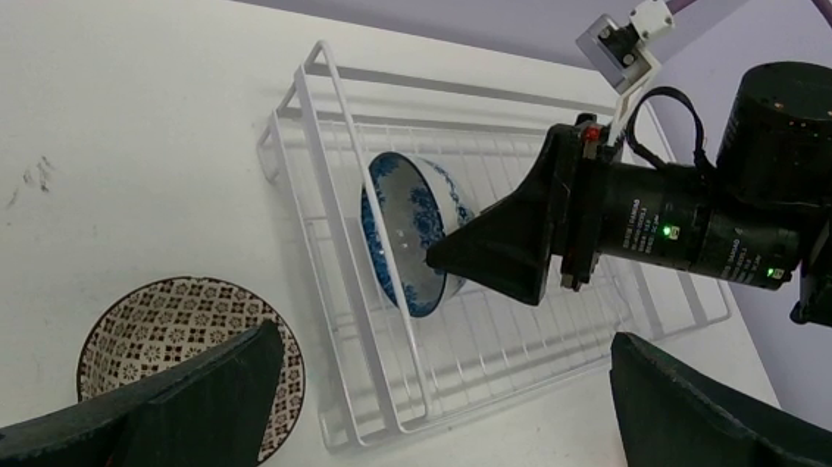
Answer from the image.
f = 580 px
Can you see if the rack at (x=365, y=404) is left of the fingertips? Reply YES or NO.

YES

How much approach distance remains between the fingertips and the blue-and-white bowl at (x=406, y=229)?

I'd say 200mm.

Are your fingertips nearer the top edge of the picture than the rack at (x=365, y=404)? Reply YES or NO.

YES.

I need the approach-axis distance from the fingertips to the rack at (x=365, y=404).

126mm in the pointing direction.

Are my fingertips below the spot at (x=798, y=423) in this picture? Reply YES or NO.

NO.

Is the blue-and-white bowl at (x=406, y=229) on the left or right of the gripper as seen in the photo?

Hmm, left.

